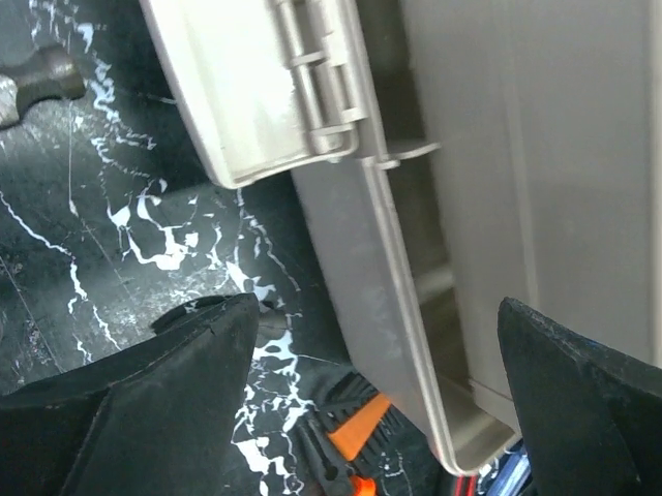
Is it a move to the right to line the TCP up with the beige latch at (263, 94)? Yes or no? no
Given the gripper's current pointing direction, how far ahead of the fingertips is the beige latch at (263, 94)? roughly 4.6 cm
